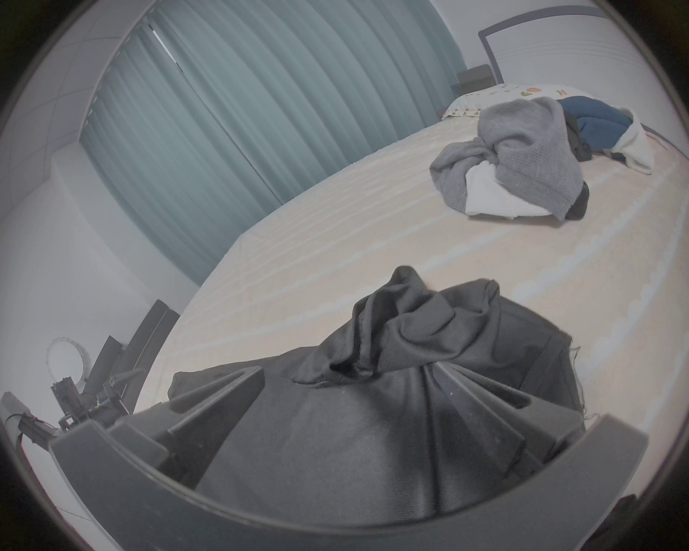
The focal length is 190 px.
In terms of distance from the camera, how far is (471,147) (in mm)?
205

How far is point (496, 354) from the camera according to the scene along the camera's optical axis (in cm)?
9.6

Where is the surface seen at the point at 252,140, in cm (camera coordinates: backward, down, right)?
(-105.0, -95.1, -64.2)

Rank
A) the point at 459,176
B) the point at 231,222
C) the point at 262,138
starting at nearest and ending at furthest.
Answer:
the point at 459,176
the point at 262,138
the point at 231,222

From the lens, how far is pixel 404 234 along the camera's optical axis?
9.81 inches

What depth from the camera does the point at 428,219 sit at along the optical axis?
9.63 inches

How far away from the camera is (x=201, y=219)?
142.9 cm

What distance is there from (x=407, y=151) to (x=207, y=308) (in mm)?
855

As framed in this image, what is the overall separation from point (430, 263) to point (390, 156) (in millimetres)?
608

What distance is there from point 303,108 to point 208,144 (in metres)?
0.771

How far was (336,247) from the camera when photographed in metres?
0.324

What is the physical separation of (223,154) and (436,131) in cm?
141.0

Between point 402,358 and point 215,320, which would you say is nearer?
point 402,358

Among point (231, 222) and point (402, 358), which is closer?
point (402, 358)

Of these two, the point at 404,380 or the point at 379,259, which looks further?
the point at 379,259

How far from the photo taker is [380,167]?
0.566 m

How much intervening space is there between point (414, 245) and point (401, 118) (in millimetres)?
1285

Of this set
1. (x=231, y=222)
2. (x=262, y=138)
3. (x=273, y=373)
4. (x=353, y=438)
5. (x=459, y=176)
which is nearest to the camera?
(x=353, y=438)

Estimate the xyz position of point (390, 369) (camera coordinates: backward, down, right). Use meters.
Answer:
(-0.127, 0.070, 0.035)

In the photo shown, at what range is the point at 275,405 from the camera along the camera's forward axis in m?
0.160

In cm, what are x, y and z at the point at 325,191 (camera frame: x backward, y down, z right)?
(-71.1, -33.9, -7.2)

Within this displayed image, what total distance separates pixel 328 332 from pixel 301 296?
92mm

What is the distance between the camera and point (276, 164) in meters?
1.180
